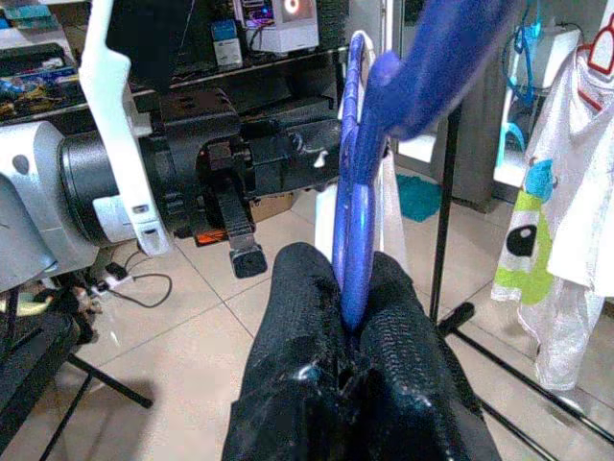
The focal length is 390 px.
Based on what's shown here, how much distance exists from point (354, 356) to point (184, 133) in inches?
4.39

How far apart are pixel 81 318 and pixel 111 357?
19.1 cm

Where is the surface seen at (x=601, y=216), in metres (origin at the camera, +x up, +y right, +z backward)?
(0.015, 0.385, -0.505)

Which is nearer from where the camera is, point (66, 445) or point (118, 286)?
point (66, 445)

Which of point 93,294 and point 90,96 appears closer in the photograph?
point 90,96

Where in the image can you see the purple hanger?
(360, 173)

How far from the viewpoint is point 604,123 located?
1.700 feet

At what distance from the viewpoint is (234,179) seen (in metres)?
0.158

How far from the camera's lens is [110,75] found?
0.119m

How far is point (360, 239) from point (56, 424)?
4.116 ft

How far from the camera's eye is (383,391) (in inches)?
2.28

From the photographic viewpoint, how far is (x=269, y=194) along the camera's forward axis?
0.169m

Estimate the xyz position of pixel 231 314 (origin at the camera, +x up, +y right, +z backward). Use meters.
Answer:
(-0.269, -0.237, -1.196)

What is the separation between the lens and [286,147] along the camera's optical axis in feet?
0.526

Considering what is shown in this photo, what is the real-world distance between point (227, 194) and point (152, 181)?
0.095 feet

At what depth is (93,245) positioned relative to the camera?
0.167 meters

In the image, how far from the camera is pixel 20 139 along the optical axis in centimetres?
13.6

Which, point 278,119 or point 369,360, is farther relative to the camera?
point 278,119
